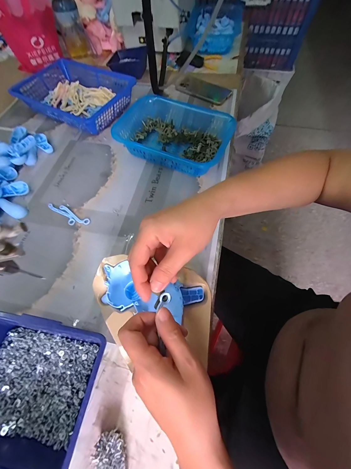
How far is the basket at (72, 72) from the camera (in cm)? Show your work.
Opposite edges: (18, 82), (123, 112)
Real size across the line of sight ≈ 31.1 cm
Size in pixels = √((123 − 18)² + (112 − 82)²) = 109 px
Focal length ≈ 200 px
Depth = focal length × real size / size in pixels = 200 × 31.1 / 109 = 57.1 cm
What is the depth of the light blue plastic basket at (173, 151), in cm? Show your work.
Opposite edges: (121, 115), (225, 150)
Real size across the line of sight ≈ 26.5 cm
Size in pixels = √((225 − 121)² + (150 − 115)²) = 110 px
Depth = focal length × real size / size in pixels = 200 × 26.5 / 110 = 48.2 cm
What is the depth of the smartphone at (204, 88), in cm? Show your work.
Opposite edges: (180, 81), (227, 99)
Real size across the line of sight ≈ 15.3 cm
Size in pixels = √((227 − 180)² + (99 − 81)²) = 50 px
Depth = focal length × real size / size in pixels = 200 × 15.3 / 50 = 61.2 cm
